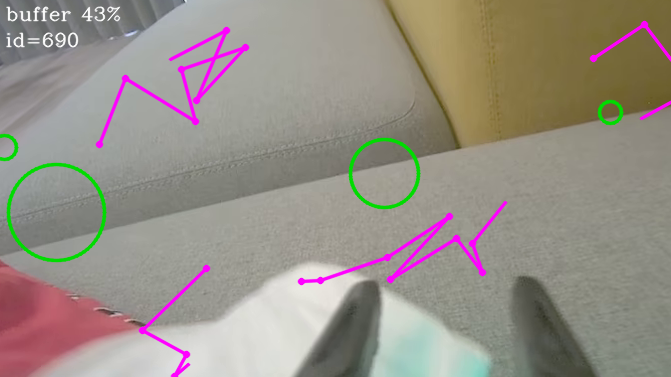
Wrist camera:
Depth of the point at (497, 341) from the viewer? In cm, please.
About 17.5 centimeters.
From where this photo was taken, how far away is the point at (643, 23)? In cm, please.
About 38.9 centimeters.
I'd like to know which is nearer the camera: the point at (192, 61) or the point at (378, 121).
The point at (378, 121).
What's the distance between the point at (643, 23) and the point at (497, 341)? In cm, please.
About 35.2 centimeters.
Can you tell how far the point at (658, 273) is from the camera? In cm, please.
About 18.2 centimeters.
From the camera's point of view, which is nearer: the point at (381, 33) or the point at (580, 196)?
The point at (580, 196).
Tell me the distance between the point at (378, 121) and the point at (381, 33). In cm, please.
About 30.9 centimeters.
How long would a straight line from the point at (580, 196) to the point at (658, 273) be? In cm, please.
About 7.1 centimeters.
